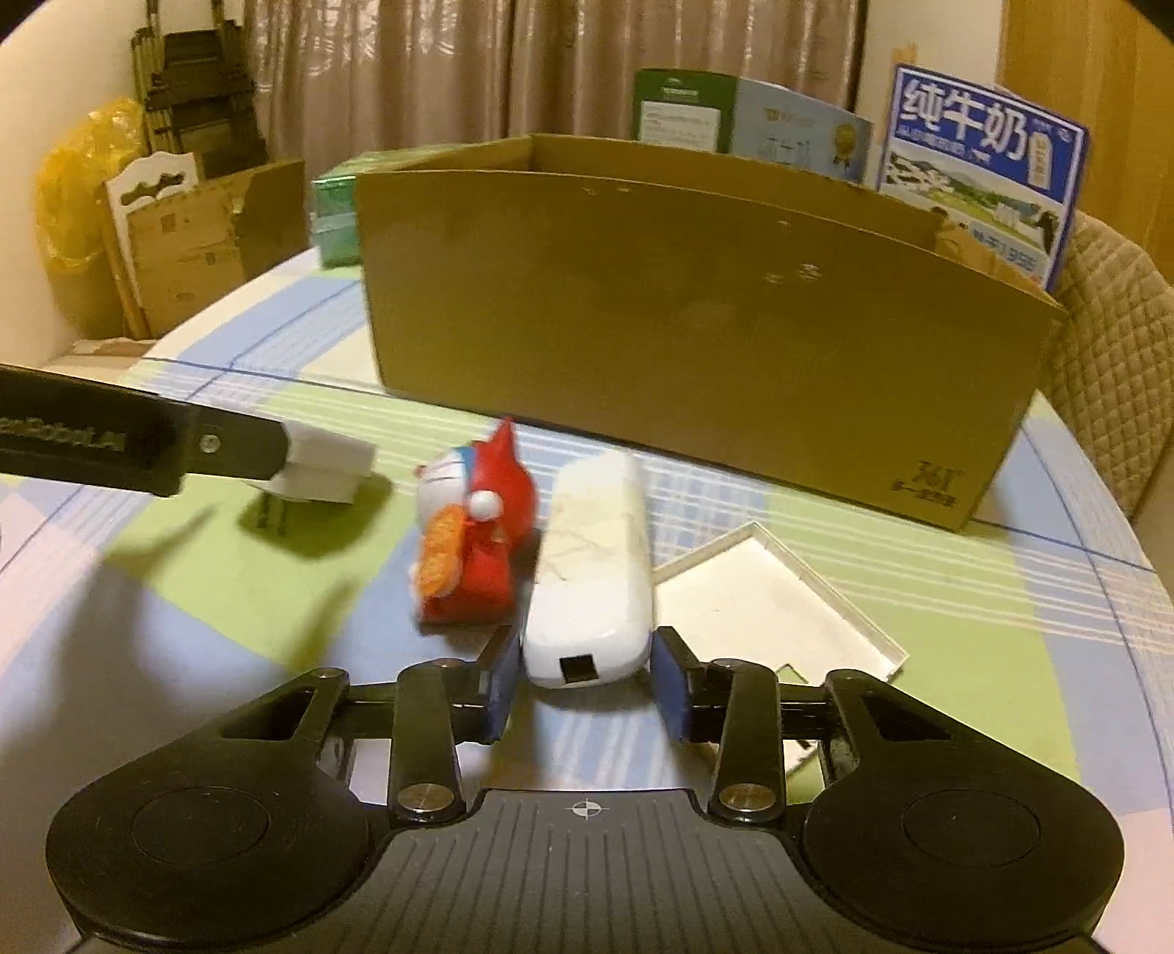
Q1. Which way does the cardboard box near (805, 329) travel if it's shoved inward, toward the photo's middle, right or left? Return JSON.
A1. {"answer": "left"}

Q2. If the cardboard box near (805, 329) and the long white remote control were each packed in a box cut exactly to size, which box would the long white remote control go into, the bigger box or the smaller box? Return JSON.
A2. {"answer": "the smaller box"}

Q3. If one were laid flat on top of the other, which could completely hide the other from above, the cardboard box near (805, 329) or the long white remote control? Return JSON.
A3. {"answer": "the cardboard box"}

